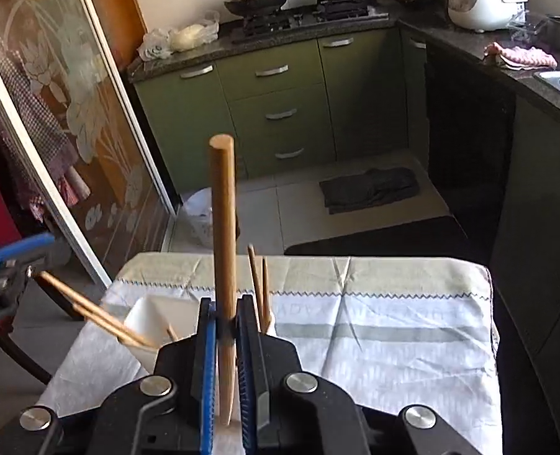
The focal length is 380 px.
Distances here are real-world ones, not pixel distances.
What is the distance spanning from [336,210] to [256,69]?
0.758 m

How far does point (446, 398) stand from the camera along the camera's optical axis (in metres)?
0.379

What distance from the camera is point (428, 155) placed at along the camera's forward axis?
1690 millimetres

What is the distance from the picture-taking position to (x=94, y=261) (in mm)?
1098

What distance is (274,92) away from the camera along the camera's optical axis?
5.598 feet

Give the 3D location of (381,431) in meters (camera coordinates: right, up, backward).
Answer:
(0.024, -0.044, -0.074)

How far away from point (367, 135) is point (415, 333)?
1.581 m

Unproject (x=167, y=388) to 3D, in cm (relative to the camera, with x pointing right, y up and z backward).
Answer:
(-2.4, -3.6, -7.7)

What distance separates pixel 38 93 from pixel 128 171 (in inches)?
24.39

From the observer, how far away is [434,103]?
56.04 inches

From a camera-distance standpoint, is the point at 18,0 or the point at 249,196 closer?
the point at 18,0

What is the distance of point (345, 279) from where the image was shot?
547 mm

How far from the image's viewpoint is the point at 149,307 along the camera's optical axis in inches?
14.58

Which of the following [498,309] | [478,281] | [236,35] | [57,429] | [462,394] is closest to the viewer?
[57,429]

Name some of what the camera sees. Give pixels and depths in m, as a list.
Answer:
- holder (144, 325): 0.362 m
- upright wooden chopstick (223, 244): 0.104 m

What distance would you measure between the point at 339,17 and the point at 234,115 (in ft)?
2.315

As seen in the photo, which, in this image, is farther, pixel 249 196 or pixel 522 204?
pixel 249 196

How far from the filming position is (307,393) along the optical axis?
7.9 centimetres
